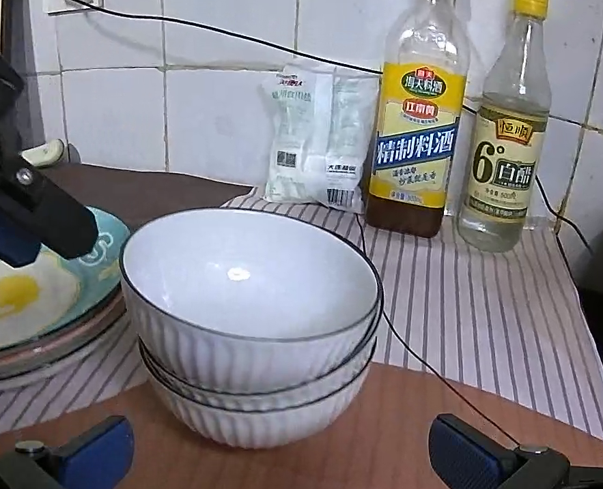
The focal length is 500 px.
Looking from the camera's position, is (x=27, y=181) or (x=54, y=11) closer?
(x=27, y=181)

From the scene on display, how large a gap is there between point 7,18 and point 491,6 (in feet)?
1.86

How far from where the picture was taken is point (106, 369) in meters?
0.27

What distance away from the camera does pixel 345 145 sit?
0.50m

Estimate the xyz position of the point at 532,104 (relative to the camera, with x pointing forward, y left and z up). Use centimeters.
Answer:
(41.6, -20.9, 13.2)

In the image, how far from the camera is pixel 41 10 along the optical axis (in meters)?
0.55

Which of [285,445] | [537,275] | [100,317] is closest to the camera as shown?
[285,445]

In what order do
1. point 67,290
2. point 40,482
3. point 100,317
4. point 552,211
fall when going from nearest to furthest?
point 40,482 < point 100,317 < point 67,290 < point 552,211

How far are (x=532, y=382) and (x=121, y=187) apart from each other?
47.9 centimetres

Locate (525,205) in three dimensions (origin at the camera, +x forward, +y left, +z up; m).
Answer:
(0.451, -0.214, 0.041)

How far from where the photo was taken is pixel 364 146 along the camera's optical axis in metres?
0.51

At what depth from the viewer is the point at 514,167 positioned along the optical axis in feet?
1.42

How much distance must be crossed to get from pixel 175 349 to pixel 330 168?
340 millimetres

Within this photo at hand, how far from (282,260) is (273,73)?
1.043ft

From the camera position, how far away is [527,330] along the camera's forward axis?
341mm

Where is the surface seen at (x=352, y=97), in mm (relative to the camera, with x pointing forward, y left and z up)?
(503, -52, 152)

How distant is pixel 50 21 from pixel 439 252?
1.799 feet

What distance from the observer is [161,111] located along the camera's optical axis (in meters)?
0.57

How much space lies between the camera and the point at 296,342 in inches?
7.09

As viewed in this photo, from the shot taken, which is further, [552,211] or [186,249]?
[552,211]

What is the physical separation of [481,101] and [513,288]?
176 mm

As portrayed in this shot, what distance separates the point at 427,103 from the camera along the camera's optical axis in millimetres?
437
